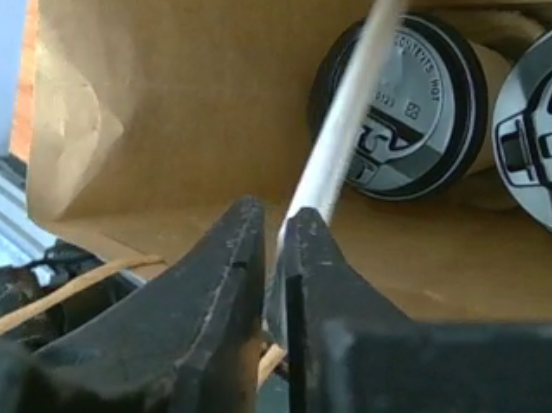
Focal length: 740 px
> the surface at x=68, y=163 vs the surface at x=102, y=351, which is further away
Farther: the surface at x=68, y=163
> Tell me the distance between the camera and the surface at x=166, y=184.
The surface at x=166, y=184 sits about 31.7 centimetres away.
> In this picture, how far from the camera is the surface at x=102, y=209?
Somewhere near 29.6 centimetres.
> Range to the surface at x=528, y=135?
Approximately 27.8 centimetres.
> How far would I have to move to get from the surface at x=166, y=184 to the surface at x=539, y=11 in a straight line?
It's about 20.3 centimetres.
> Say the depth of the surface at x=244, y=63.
Roughly 33.3 centimetres.
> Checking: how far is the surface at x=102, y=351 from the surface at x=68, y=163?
About 22.1 centimetres.
